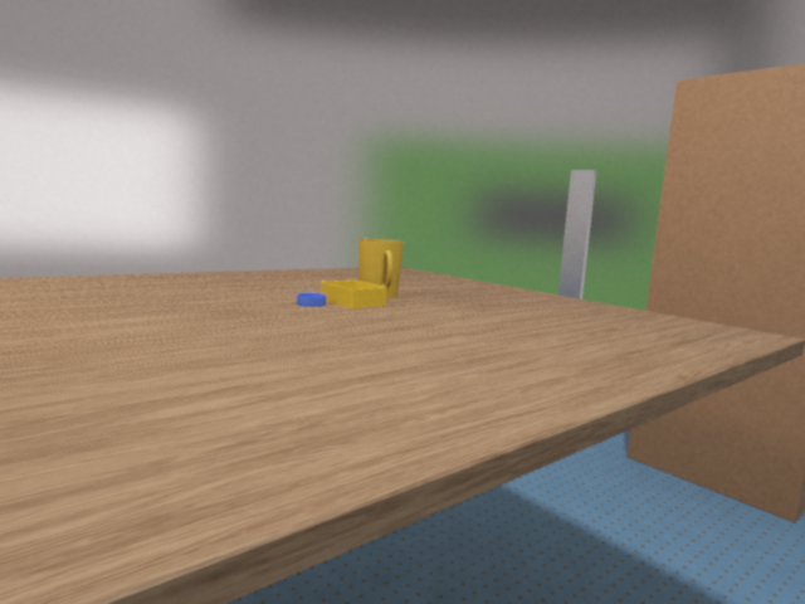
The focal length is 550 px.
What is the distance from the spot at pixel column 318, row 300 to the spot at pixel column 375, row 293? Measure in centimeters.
10.7
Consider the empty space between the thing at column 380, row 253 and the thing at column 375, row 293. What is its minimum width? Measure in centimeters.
1.4
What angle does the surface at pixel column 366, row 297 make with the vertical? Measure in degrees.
0
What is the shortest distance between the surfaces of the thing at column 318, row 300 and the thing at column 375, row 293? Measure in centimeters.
1.7
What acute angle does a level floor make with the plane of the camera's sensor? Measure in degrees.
80
